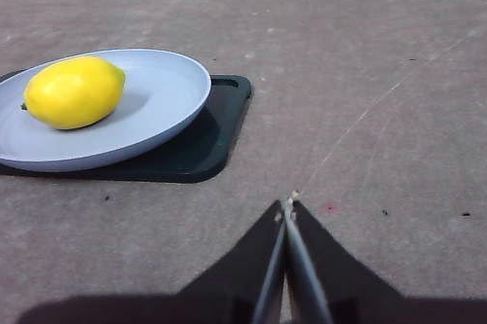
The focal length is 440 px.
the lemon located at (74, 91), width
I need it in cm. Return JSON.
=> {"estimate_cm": 5.6}
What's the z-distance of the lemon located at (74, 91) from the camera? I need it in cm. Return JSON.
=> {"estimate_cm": 35.0}
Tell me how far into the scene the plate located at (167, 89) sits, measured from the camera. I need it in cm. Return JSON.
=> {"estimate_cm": 42.7}
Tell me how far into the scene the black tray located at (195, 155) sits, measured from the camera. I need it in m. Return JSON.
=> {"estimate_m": 0.351}
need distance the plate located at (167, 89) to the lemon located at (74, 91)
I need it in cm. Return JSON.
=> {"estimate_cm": 9.4}
